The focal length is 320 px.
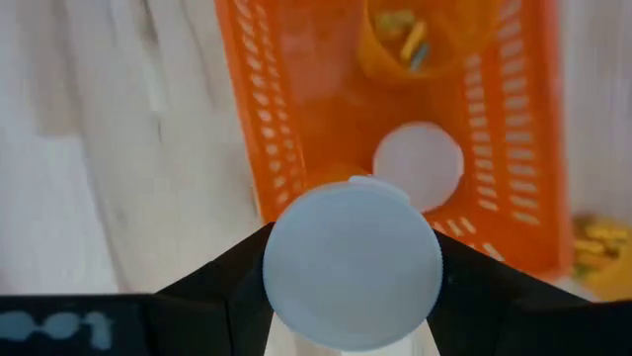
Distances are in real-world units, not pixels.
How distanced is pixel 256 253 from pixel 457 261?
1.91 inches

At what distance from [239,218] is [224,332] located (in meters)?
0.12

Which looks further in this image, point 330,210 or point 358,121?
point 358,121

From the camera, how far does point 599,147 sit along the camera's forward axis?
0.17m

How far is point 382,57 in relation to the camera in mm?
149

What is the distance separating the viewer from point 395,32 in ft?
0.50

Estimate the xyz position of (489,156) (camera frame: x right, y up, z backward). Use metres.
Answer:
(0.078, 0.011, -0.145)

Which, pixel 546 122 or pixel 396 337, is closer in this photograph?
pixel 396 337

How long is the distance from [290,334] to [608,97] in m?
0.22

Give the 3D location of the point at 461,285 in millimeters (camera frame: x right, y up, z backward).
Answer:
(32, -24, -72)

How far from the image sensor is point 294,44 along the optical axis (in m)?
0.16

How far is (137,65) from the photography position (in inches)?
6.54

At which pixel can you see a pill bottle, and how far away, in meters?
(352, 262), 0.079 meters

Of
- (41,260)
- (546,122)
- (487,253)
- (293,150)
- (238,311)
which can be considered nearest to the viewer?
(238,311)

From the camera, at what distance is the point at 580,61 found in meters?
0.16

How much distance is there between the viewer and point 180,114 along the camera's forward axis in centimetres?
17.0

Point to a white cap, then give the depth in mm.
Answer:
[418,162], 162 mm

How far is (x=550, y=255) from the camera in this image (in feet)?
0.40
